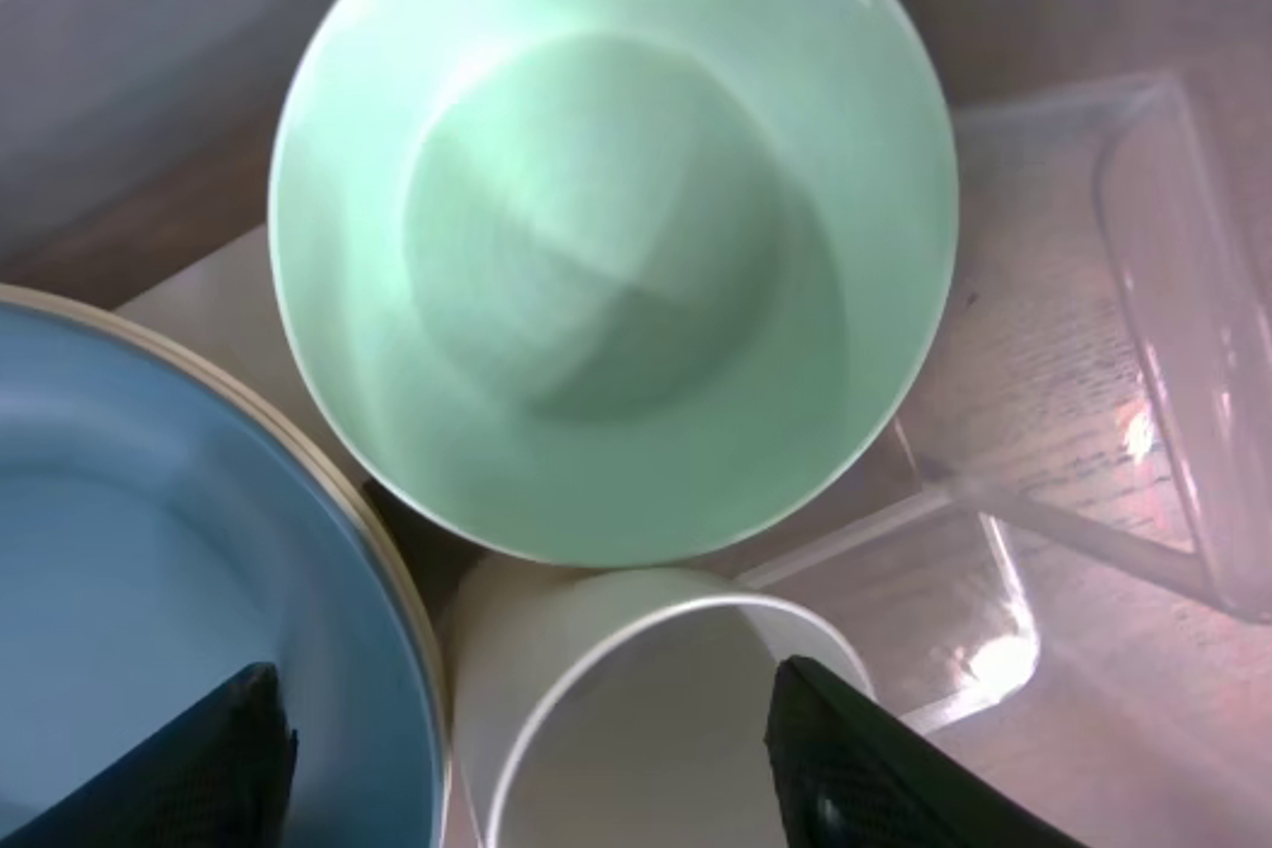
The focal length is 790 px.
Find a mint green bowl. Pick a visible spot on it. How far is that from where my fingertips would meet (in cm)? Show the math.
Where the fingertips would meet: at (531, 702), depth ≈ 9.5 cm
Mint green bowl: at (614, 196), depth ≈ 17.9 cm
Ahead = object depth − fingertip depth = 17.9 − 9.5 = 8.4 cm
Right of the fingertips ≈ 1.8 cm
Down from the fingertips ≈ -8.6 cm
Straight-line distance = √(ahead² + right² + down²) = √(8.4² + 1.8² + (-8.6)²) = 12.2 cm
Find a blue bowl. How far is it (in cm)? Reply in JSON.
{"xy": [66, 539], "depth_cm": 19.8}
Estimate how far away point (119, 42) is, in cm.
18.9
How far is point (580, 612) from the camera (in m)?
0.144
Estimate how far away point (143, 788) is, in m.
0.063
